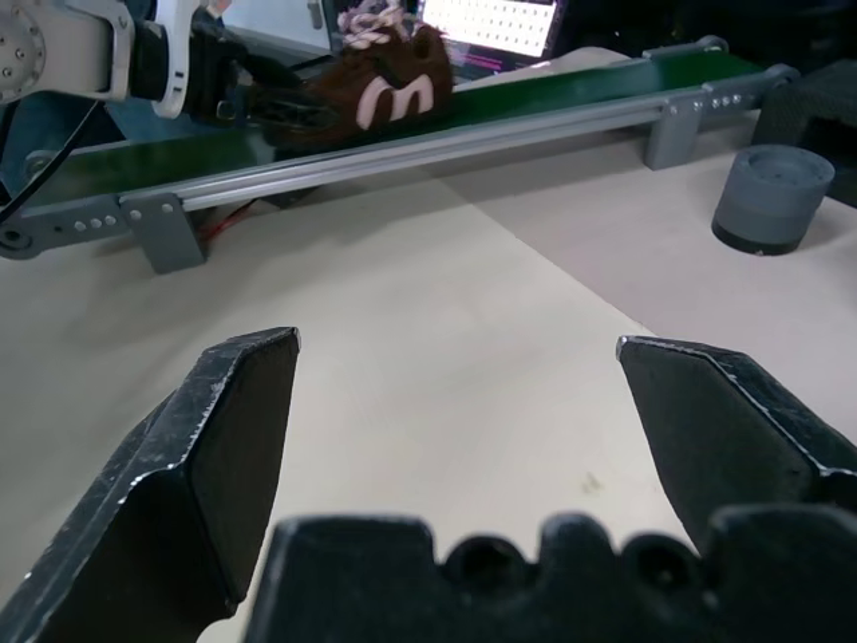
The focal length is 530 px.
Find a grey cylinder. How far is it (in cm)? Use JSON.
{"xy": [766, 202], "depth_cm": 35.7}
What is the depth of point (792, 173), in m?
0.354
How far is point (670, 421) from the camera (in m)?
0.087
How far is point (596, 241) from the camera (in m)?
0.420
